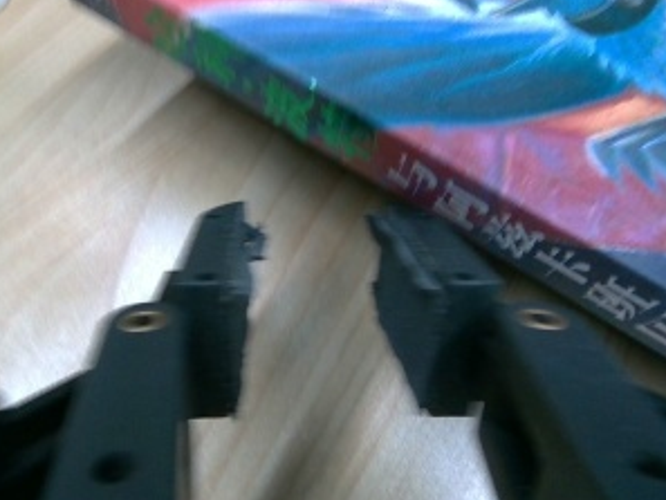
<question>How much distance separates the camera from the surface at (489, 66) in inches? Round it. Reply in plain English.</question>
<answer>Approximately 3 in.</answer>
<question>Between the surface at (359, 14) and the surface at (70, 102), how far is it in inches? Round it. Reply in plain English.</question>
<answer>4 in or so.</answer>
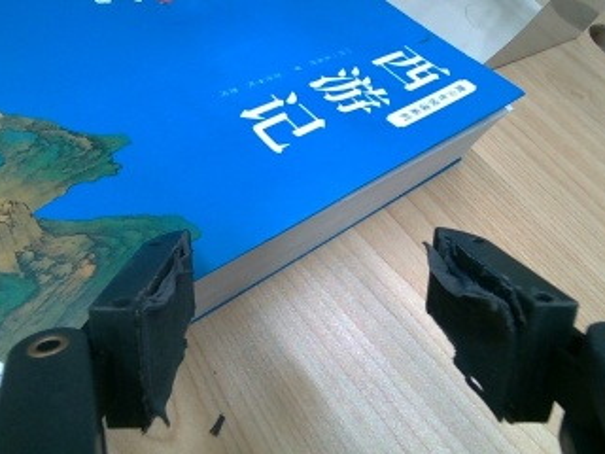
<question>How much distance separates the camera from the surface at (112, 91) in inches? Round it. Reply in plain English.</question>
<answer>Approximately 5 in.</answer>
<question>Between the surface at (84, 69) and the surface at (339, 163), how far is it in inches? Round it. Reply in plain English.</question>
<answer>4 in or so.</answer>
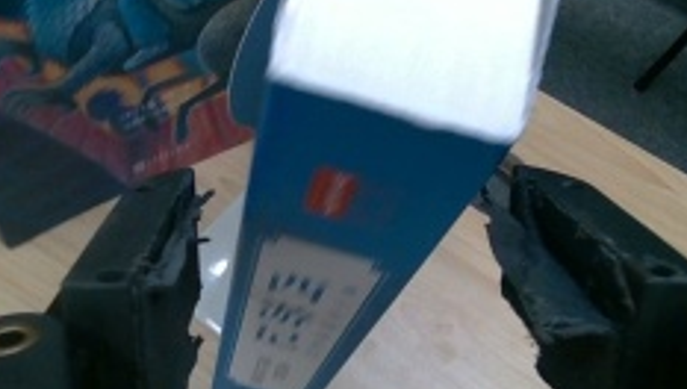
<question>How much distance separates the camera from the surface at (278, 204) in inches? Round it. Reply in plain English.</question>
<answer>Approximately 4 in.</answer>
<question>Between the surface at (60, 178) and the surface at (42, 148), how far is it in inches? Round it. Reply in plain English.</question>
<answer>1 in or so.</answer>
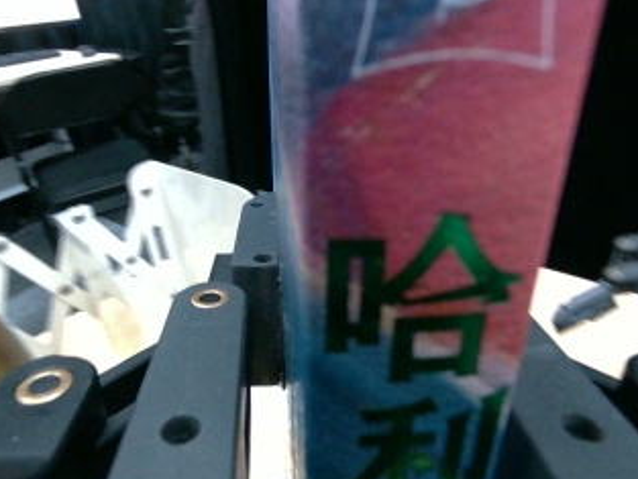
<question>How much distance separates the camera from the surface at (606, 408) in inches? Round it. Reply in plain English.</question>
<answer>Approximately 2 in.</answer>
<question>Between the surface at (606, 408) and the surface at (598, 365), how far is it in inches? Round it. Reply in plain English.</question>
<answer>15 in or so.</answer>
